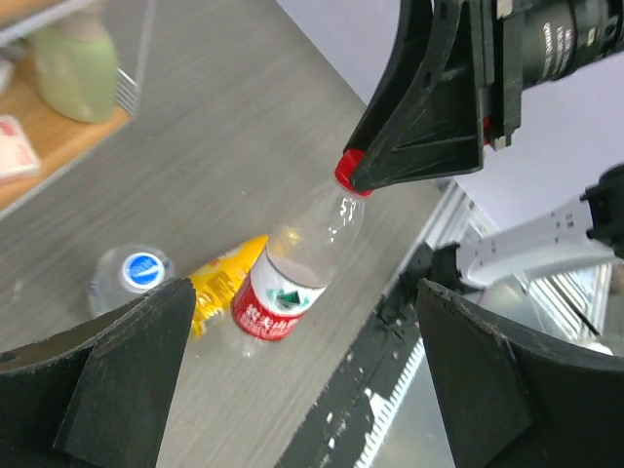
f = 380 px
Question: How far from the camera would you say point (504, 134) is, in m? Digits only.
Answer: 0.220

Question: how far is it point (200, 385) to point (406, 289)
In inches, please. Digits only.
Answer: 15.2

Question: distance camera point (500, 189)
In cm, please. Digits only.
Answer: 83.5

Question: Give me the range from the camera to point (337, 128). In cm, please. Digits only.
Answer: 74.9

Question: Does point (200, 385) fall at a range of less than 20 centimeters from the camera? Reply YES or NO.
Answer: NO.

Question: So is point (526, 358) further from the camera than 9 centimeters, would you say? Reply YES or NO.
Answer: NO.

